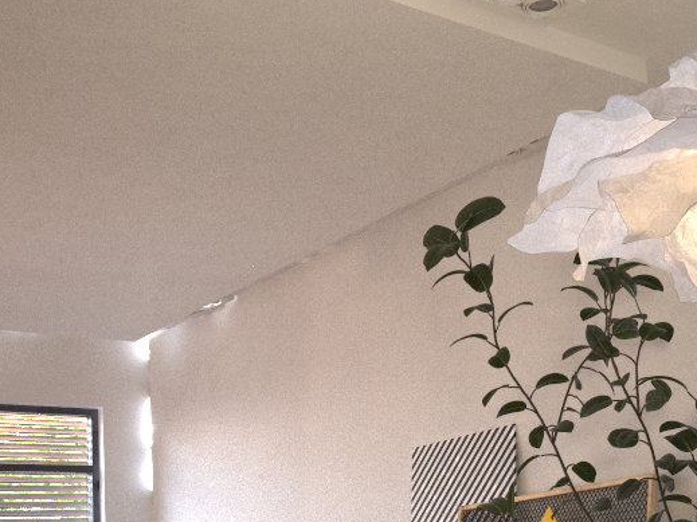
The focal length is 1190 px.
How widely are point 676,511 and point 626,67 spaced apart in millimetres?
2140

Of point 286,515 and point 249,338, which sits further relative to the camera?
point 249,338

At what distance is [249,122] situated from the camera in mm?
5975

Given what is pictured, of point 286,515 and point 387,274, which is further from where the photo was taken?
point 286,515

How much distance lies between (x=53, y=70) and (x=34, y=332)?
4766mm

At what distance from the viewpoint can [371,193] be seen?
7019 millimetres

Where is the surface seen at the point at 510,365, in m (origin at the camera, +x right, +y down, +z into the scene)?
(0.93, 0.59, 6.71)

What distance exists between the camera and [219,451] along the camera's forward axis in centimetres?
941

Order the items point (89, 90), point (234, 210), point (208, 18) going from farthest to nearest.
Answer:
point (234, 210)
point (89, 90)
point (208, 18)

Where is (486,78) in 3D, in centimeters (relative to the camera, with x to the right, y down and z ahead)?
(64, -84, 561)

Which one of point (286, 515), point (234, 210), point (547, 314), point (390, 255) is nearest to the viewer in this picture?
point (547, 314)

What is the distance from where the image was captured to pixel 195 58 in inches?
209

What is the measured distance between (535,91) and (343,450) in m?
3.19

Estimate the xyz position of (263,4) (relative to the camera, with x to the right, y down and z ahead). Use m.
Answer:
(-0.33, -1.01, 4.89)

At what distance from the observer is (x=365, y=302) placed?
26.2ft

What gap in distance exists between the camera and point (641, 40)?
559cm

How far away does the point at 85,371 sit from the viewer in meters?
10.3

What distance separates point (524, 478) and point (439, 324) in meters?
1.22

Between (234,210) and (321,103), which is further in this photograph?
(234,210)

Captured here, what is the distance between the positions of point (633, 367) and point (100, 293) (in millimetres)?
4287

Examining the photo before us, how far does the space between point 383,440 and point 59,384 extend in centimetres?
363

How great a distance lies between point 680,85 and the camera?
7.04ft

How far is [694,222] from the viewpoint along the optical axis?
2.40m
